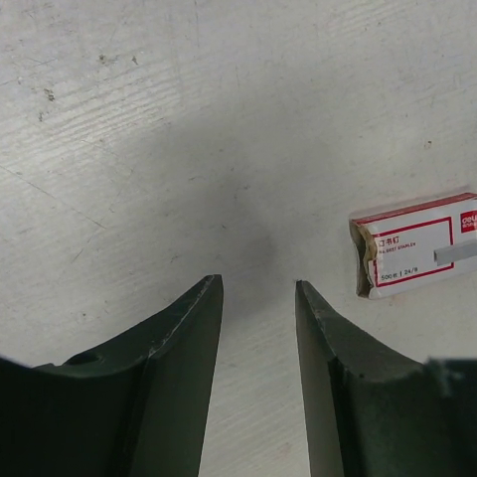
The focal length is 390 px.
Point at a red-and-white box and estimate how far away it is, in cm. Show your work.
Pixel: (414, 245)
Edge pixels: (414, 204), (428, 283)
Size in the image = √((428 - 414)² + (283 - 204)²) = 80 px
Physical size ≈ 3.8 cm
Distance = focal length · physical size / size in the image = 390 · 3.8 / 80 = 18.5 cm
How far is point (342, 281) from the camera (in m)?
0.190
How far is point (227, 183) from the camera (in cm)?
16.5
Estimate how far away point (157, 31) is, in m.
0.145
